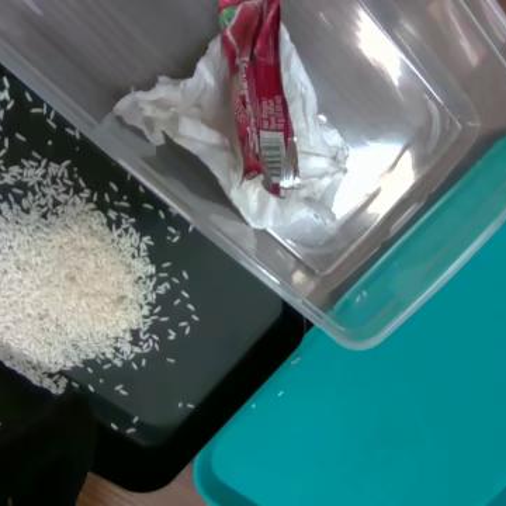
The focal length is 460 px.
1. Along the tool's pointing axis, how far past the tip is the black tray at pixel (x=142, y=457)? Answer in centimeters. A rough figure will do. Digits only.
18
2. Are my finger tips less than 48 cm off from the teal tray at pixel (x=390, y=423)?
Yep
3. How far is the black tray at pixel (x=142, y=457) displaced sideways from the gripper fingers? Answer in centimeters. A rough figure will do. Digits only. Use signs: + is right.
-14
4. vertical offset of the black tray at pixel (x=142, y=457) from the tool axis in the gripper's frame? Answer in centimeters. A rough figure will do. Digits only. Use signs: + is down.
23
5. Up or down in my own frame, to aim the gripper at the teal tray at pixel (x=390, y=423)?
down
